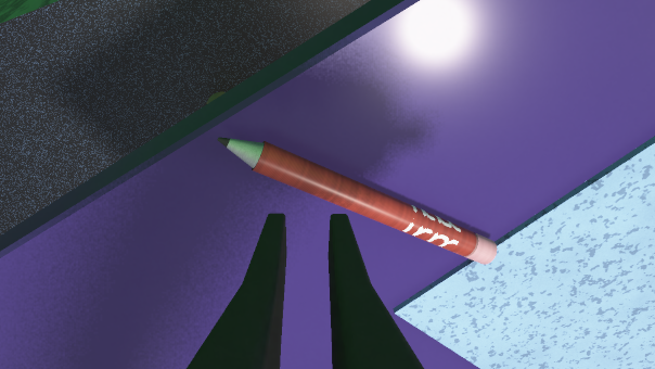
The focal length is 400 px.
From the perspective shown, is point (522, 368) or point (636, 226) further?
point (522, 368)

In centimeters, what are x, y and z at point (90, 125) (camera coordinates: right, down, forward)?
(-62.6, -15.6, 104.8)

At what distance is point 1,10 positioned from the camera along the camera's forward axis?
0.630m

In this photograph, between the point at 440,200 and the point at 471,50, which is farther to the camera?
the point at 440,200

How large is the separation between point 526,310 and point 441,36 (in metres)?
0.153

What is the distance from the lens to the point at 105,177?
16.4 centimetres

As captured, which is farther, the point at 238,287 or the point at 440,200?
the point at 238,287

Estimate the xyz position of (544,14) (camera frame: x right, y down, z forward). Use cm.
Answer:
(6.9, -5.4, 12.8)

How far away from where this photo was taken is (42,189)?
1148 millimetres

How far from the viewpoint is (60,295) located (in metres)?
0.183

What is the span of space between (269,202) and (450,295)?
10.3 cm

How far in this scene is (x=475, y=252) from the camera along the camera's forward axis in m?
0.170

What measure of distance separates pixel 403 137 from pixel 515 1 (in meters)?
0.055

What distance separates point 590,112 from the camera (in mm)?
149

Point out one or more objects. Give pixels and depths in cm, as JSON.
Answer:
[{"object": "marker", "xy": [360, 199], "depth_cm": 15.0}]

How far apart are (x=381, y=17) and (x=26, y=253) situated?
171 mm

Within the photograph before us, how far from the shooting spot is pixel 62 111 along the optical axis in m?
1.021

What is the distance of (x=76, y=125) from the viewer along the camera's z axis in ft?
3.431
